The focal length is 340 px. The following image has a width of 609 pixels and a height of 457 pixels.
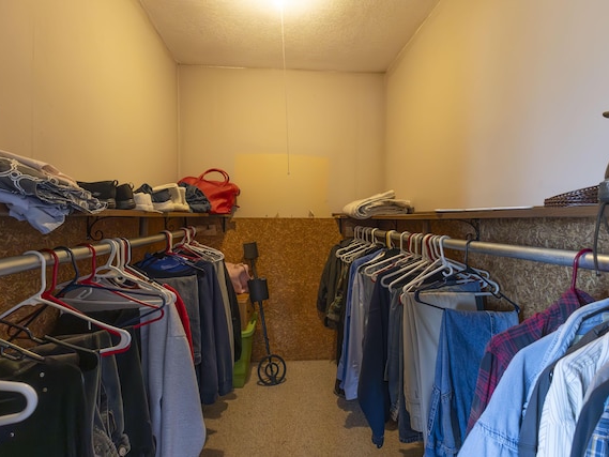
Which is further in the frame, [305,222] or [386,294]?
[305,222]

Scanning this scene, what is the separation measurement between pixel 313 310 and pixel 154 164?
163 cm

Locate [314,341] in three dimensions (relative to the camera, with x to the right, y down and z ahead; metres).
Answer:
(0.08, 0.93, 2.77)

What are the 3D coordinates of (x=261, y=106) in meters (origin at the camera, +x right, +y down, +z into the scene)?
(-0.35, -1.01, 2.78)

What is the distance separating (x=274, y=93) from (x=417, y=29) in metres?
1.16

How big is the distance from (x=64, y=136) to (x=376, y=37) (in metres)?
2.00

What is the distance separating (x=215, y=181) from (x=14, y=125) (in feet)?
5.32

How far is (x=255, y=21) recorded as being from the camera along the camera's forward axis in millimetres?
2118

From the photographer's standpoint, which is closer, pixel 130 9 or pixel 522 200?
pixel 522 200

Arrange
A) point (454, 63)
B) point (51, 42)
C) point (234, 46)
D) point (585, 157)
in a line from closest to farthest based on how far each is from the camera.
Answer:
1. point (585, 157)
2. point (51, 42)
3. point (454, 63)
4. point (234, 46)

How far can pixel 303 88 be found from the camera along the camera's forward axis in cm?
280

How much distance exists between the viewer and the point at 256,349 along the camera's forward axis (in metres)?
2.73

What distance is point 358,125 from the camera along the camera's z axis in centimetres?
287

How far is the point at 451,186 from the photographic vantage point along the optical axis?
177 centimetres

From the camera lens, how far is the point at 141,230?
6.01 ft

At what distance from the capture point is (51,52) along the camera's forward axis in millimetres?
1193

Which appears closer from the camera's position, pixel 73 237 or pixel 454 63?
pixel 73 237

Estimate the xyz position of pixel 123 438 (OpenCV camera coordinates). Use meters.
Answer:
(-0.46, 0.53, 0.85)

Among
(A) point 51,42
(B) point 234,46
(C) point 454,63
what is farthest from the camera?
(B) point 234,46

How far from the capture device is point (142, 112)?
6.64 feet

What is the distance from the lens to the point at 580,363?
0.55m

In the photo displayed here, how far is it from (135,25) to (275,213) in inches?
60.9

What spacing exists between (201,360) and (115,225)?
80 centimetres
